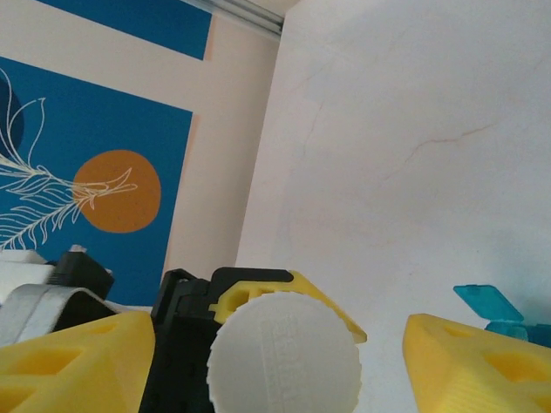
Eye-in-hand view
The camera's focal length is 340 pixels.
* **camera depth of the translucent teal lid at pixel (489, 307) (centimetres):** 22.4
* **shallower of the spot at pixel (394, 195) and the spot at pixel (499, 365):** spot at pixel (499, 365)
* **farther one between the spot at pixel (307, 71) and the cap at pixel (284, 355):** spot at pixel (307, 71)
* **camera range to the spot at pixel (316, 382) (centimetres):** 8.6
